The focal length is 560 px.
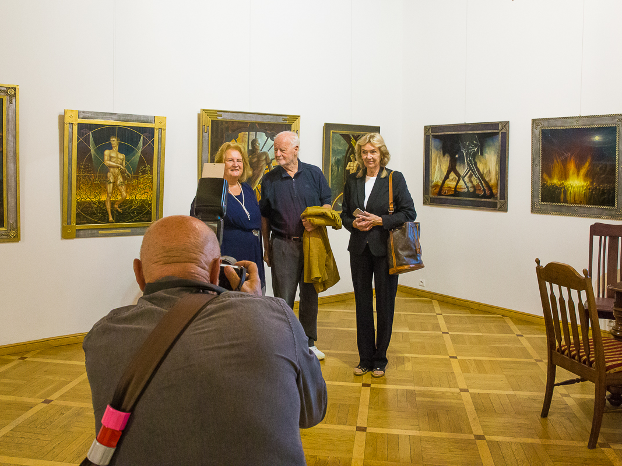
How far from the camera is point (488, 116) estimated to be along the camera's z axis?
22.7ft

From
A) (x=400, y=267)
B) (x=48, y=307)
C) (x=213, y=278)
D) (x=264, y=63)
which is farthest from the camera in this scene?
(x=264, y=63)

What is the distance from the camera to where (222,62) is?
6305 millimetres

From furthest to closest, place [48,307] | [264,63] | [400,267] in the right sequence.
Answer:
[264,63] > [48,307] > [400,267]

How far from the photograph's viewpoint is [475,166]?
710cm

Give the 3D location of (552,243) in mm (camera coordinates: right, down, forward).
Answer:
(2728, 122, 6378)

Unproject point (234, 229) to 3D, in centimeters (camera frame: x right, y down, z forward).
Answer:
(-63, -3, 460)

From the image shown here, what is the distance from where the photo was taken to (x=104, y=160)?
18.0 ft

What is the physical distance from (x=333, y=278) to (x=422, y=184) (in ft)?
11.0

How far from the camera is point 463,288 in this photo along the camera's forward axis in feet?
24.3

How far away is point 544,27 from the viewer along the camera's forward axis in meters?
6.33

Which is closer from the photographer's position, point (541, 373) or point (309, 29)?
point (541, 373)

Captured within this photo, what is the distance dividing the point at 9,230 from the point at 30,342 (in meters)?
1.14

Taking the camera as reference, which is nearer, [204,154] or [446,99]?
[204,154]

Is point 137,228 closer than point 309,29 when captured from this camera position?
Yes

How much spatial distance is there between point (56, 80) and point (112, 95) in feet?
1.73

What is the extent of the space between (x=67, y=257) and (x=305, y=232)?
249 centimetres

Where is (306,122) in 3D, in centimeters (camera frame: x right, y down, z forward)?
(-6, -141, 709)

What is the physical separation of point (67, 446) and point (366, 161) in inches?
121

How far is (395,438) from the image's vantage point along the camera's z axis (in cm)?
376

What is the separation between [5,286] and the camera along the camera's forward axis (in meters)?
5.23

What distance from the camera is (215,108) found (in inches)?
247

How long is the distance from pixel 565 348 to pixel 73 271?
4.49 meters
